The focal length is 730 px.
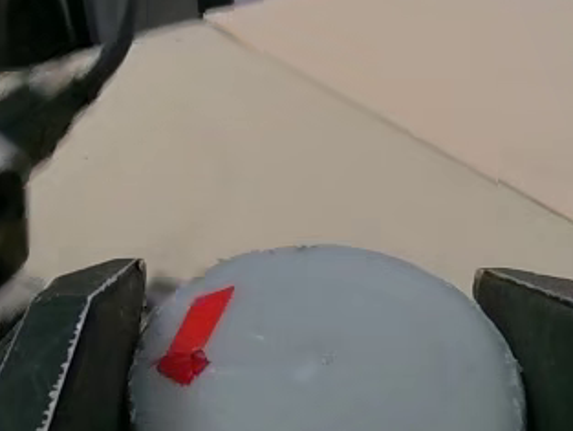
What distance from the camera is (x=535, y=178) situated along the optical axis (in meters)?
0.433

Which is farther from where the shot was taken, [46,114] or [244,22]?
[244,22]

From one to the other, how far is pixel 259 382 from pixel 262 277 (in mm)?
18

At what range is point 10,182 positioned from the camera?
135 mm

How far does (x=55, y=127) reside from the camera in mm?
163

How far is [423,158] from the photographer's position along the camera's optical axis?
0.466 m

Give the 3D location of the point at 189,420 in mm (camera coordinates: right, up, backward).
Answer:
(-11, -23, -79)

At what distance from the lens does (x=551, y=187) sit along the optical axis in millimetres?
424

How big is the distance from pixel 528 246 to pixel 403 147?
4.96 inches

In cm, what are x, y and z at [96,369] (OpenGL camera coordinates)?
(-2.0, -1.6, -7.5)

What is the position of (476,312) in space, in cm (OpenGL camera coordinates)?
(2.5, -1.3, -9.5)

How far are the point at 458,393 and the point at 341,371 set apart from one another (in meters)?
0.014

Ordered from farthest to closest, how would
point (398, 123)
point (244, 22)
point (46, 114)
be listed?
1. point (244, 22)
2. point (398, 123)
3. point (46, 114)

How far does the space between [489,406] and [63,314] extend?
4.9cm

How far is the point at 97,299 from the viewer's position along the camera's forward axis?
80mm

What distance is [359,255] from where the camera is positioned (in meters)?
0.101

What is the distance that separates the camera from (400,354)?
0.088 meters

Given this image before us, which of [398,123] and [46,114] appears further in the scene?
[398,123]

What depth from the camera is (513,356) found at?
91mm

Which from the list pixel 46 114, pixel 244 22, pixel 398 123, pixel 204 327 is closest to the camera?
pixel 204 327

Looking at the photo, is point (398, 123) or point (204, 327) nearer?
point (204, 327)

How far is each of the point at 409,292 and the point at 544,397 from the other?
0.83 inches
